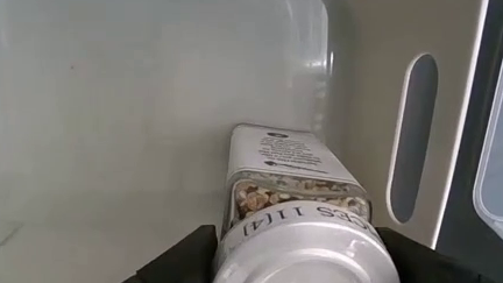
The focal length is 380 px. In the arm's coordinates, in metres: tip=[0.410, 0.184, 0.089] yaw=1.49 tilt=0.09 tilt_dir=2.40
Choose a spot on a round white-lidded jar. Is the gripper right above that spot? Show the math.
Round white-lidded jar: at (302, 281)
Going straight down, the gripper lands at: (292, 242)
Gap right in the picture ~ -0.002 m
Gap up in the picture ~ 0.006 m, ignoring height (the point only appears below the landing spot because of the viewpoint)
Picture right, in the arm's axes = (cos(yaw), sin(yaw)) = (cos(1.49), sin(1.49)) = (0.081, 0.997)
Picture up, in the arm's axes = (-sin(yaw), cos(yaw)) = (-0.997, 0.081)
Move = gap right * picture right + gap up * picture up = -0.002 * (0.081, 0.997) + 0.006 * (-0.997, 0.081) = (-0.006, -0.002) m
New position = tip + move = (0.410, 0.184) + (-0.006, -0.002) = (0.404, 0.182) m
Length of the move = sqrt((-0.006)**2 + (-0.002)**2) = 0.006 m
Lined up (within 0.02 m)? 0.006 < 0.02, so yes
